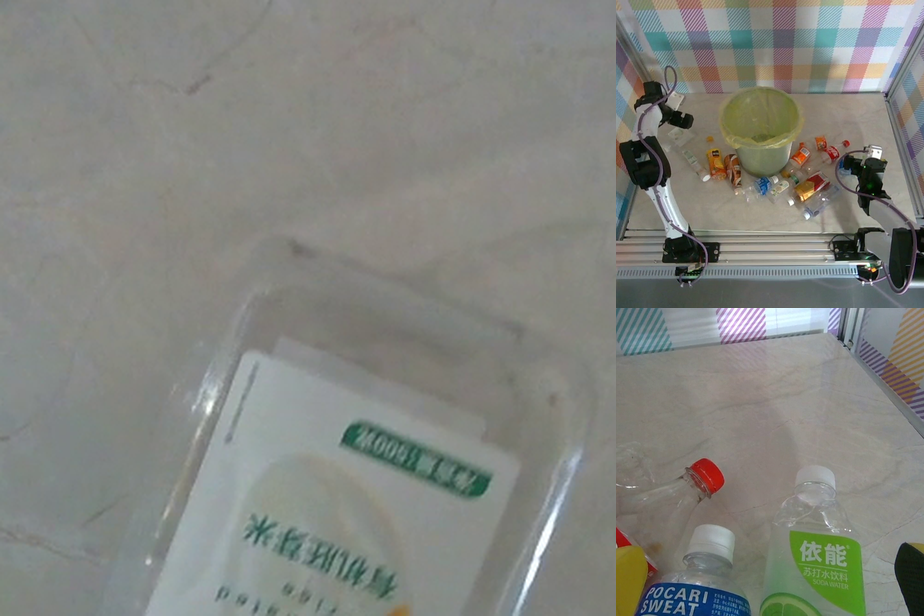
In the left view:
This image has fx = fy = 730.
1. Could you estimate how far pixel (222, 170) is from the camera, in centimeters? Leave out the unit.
20.7
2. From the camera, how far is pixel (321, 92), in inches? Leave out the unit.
8.0
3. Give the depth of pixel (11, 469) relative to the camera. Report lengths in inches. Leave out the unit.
8.4
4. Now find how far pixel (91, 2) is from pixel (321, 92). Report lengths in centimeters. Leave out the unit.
7.6
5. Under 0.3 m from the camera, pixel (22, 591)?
Yes
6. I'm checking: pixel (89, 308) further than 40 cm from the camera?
No
